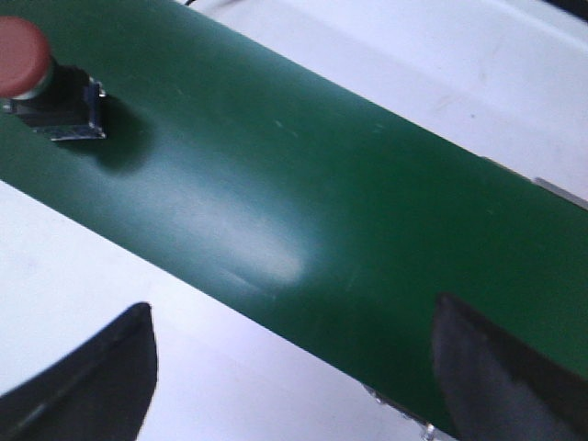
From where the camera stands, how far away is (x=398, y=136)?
0.885ft

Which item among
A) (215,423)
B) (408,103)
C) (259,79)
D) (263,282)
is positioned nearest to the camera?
(263,282)

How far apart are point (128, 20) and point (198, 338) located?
213mm

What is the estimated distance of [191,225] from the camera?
0.260 metres

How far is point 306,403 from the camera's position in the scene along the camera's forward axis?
0.311 meters

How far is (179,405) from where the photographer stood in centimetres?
31.0

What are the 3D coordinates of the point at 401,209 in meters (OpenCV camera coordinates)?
(0.064, -0.001, 0.263)

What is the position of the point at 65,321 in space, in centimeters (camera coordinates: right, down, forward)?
(-15.8, 7.8, 31.9)

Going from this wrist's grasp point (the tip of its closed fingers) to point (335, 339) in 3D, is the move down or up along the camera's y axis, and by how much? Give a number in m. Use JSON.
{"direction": "down", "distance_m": 0.040}

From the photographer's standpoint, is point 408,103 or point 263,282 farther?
point 408,103

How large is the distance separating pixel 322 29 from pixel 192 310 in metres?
0.236

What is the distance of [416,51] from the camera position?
1.169ft

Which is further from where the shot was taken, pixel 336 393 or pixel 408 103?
pixel 408 103

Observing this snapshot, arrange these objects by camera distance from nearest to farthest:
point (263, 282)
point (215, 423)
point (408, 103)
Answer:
1. point (263, 282)
2. point (215, 423)
3. point (408, 103)

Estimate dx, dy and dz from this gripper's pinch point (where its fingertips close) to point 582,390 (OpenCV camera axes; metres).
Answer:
(0.043, -0.003, -0.044)

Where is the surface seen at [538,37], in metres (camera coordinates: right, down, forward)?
(0.196, -0.136, 0.360)

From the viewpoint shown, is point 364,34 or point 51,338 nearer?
point 51,338

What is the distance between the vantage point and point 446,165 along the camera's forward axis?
26.7 centimetres

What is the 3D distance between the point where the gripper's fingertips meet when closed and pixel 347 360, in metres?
0.145

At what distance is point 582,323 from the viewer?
25.4 cm

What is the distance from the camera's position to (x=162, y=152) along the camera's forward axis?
0.268m

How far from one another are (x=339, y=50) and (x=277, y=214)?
165mm

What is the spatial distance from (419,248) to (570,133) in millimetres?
181

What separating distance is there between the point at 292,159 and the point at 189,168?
0.061 meters

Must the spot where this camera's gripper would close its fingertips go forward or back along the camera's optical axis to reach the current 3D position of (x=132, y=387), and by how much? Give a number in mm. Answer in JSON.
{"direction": "back", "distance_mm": 19}

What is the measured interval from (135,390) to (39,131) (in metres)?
0.201

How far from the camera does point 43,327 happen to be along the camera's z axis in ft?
1.044
